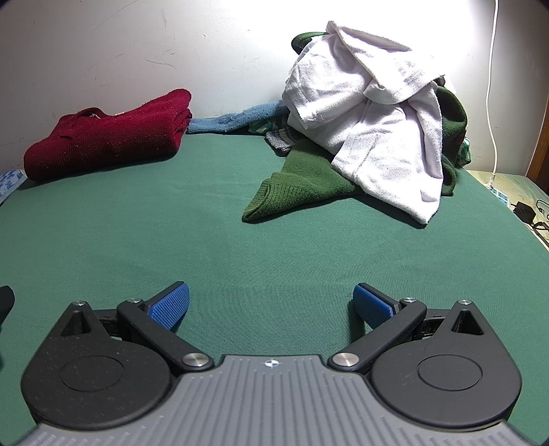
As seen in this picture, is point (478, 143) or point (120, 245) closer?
point (120, 245)

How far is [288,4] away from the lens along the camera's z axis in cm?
37.3

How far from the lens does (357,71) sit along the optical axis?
0.266 metres

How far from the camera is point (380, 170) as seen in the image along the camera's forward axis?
24.4 centimetres

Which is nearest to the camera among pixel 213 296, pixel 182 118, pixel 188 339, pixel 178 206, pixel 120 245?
pixel 188 339

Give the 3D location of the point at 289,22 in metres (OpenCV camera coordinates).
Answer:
(0.032, -0.408, 0.398)

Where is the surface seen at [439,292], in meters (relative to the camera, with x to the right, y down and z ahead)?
(0.127, 0.052, 0.162)

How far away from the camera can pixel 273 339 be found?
13.9 cm

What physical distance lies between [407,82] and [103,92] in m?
0.572

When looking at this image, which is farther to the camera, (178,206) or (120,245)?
(178,206)

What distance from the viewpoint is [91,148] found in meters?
0.290

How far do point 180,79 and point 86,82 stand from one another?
0.229 meters

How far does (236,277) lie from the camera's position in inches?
6.97

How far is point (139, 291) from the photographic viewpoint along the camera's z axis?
0.162m

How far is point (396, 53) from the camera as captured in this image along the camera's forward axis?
0.239 meters

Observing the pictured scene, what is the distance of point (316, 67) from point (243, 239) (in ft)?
0.850

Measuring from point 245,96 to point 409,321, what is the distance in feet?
1.704

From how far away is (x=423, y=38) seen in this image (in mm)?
425

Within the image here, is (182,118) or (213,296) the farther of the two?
(182,118)

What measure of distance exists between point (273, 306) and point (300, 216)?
0.098 m

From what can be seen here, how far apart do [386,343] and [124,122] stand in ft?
1.263

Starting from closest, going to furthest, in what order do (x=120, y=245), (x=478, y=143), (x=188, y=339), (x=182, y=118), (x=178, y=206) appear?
(x=188, y=339)
(x=120, y=245)
(x=178, y=206)
(x=182, y=118)
(x=478, y=143)

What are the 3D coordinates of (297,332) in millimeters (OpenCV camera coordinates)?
(14, 64, 143)
